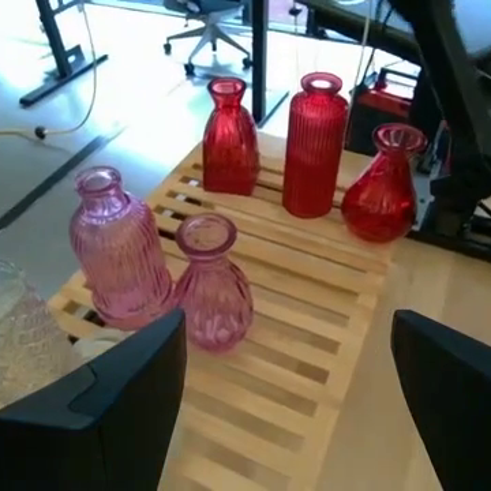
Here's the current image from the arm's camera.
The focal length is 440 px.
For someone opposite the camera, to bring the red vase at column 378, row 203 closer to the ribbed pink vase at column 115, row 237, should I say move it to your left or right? right
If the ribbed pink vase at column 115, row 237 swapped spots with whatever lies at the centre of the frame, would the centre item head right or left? left
